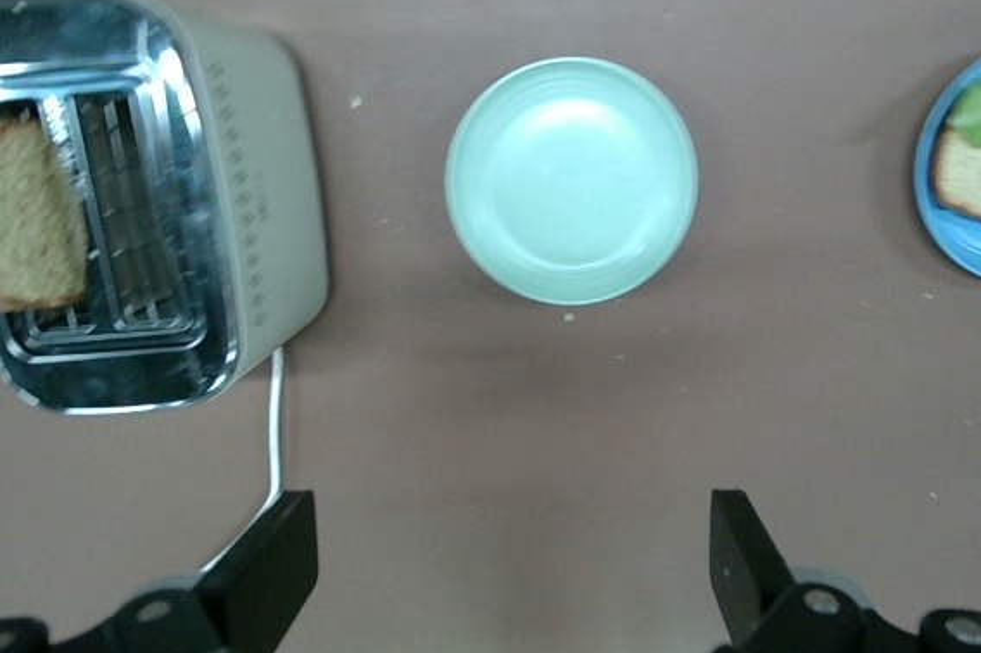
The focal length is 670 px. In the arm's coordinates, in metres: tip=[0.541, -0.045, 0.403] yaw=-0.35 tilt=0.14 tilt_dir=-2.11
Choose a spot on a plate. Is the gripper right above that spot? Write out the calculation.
Plate: at (570, 166)
Going straight down, the gripper lands at: (557, 218)
Gap right in the picture ≈ 0.012 m
Gap up in the picture ≈ 0.043 m
Picture right, in the arm's axes = (cos(yaw), sin(yaw)) = (cos(-0.35), sin(-0.35)) = (0.939, -0.343)
Picture up, in the arm's axes = (-sin(yaw), cos(yaw)) = (0.343, 0.939)
Move = gap right × picture right + gap up × picture up = 0.012 × (0.939, -0.343) + 0.043 × (0.343, 0.939) = (0.026, 0.036) m
New position = tip + move = (0.541, -0.045) + (0.026, 0.036) = (0.567, -0.009) m
Distance to move = √(0.026² + 0.036²) = 0.044 m
Lined up (within 0.02 m)? 0.044 ≥ 0.02, so no
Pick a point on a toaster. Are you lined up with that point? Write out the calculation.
Toaster: at (170, 113)
Going straight down, the gripper lands at: (557, 218)
Gap right in the picture ≈ -0.211 m
Gap up in the picture ≈ 0.095 m
Picture right, in the arm's axes = (cos(yaw), sin(yaw)) = (cos(-0.35), sin(-0.35)) = (0.939, -0.343)
Picture up, in the arm's axes = (-sin(yaw), cos(yaw)) = (0.343, 0.939)
Move = gap right × picture right + gap up × picture up = -0.211 × (0.939, -0.343) + 0.095 × (0.343, 0.939) = (-0.166, 0.162) m
New position = tip + move = (0.541, -0.045) + (-0.166, 0.162) = (0.375, 0.117) m
Distance to move = √((-0.166)² + 0.162²) = 0.232 m
Lined up (within 0.02 m)? 0.232 ≥ 0.02, so no
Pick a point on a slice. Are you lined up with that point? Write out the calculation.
Slice: at (44, 239)
Going straight down, the gripper lands at: (557, 218)
Gap right in the picture ≈ -0.292 m
Gap up in the picture ≈ 0.025 m, after correcting for the viewing angle (in raw pixels, the point is below the landing spot)
Picture right, in the arm's axes = (cos(yaw), sin(yaw)) = (cos(-0.35), sin(-0.35)) = (0.939, -0.343)
Picture up, in the arm's axes = (-sin(yaw), cos(yaw)) = (0.343, 0.939)
Move = gap right × picture right + gap up × picture up = -0.292 × (0.939, -0.343) + 0.025 × (0.343, 0.939) = (-0.266, 0.124) m
New position = tip + move = (0.541, -0.045) + (-0.266, 0.124) = (0.275, 0.079) m
Distance to move = √((-0.266)² + 0.124²) = 0.293 m
Lined up (within 0.02 m)? 0.293 ≥ 0.02, so no
